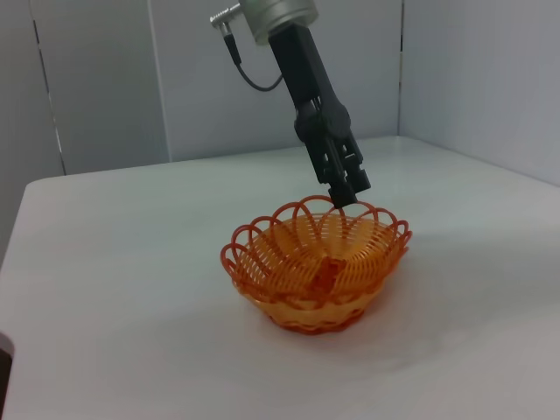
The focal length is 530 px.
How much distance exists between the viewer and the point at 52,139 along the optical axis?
3.501 feet

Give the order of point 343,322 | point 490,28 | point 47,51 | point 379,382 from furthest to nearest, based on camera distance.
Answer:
point 47,51, point 490,28, point 343,322, point 379,382

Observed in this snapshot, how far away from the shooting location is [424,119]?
0.852 meters

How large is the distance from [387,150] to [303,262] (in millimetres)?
444

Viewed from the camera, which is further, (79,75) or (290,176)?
(79,75)

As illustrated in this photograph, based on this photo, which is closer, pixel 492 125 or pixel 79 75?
pixel 492 125

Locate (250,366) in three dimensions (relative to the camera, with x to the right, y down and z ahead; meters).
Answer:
(-0.021, 0.095, 0.325)

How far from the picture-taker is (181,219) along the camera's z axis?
1.884 ft

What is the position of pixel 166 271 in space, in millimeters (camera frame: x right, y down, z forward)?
(-102, 52, 453)

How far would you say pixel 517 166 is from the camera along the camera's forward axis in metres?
0.679

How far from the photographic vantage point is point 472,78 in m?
0.733

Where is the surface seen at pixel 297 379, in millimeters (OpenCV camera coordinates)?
(7, 98, 311)

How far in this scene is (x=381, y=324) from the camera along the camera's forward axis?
0.362 m

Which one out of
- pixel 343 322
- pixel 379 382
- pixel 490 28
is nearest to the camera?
pixel 379 382

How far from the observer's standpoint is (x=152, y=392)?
1.002 ft

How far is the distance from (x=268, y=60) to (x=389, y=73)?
0.212 metres

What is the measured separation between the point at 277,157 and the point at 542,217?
1.322 ft

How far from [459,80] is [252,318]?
53.6cm

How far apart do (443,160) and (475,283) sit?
37.7 centimetres

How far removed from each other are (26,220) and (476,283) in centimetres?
46.8

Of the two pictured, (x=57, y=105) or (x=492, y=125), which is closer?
(x=492, y=125)

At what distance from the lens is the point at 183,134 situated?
82.3cm

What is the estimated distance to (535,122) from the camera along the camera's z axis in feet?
2.102
